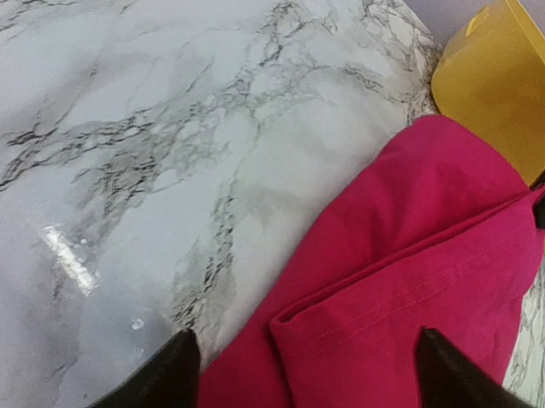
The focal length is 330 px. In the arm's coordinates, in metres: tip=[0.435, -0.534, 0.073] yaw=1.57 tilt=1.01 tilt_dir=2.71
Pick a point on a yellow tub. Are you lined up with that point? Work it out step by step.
Yellow tub: pixel (501, 81)
Where the gripper would land if lowered vertically: (251, 344)
Error right in the image ≈ 0.185 m
Error up in the image ≈ 0.184 m
Image right, in the arm's axes = (cos(yaw), sin(yaw)) = (cos(1.57), sin(1.57)) = (0.001, 1.000)
Image up, in the arm's axes = (-sin(yaw), cos(yaw)) = (-1.000, 0.001)
Move = error right · image right + error up · image up = 0.185 · (0.001, 1.000) + 0.184 · (-1.000, 0.001) = (-0.184, 0.185) m
New position = tip + move = (0.435, -0.534) + (-0.184, 0.185) = (0.251, -0.349) m
Length of the move = √((-0.184)² + 0.185²) = 0.261 m
Lined up (within 0.02 m)? 0.261 ≥ 0.02, so no
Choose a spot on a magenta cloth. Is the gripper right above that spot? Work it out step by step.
Magenta cloth: pixel (431, 242)
Where the gripper would land if lowered vertically: (251, 344)
Error right in the image ≈ 0.067 m
Error up in the image ≈ 0.042 m
Image right, in the arm's axes = (cos(yaw), sin(yaw)) = (cos(1.57), sin(1.57)) = (0.001, 1.000)
Image up, in the arm's axes = (-sin(yaw), cos(yaw)) = (-1.000, 0.001)
Move = error right · image right + error up · image up = 0.067 · (0.001, 1.000) + 0.042 · (-1.000, 0.001) = (-0.042, 0.067) m
New position = tip + move = (0.435, -0.534) + (-0.042, 0.067) = (0.393, -0.467) m
Length of the move = √((-0.042)² + 0.067²) = 0.079 m
Lined up (within 0.02 m)? 0.079 ≥ 0.02, so no
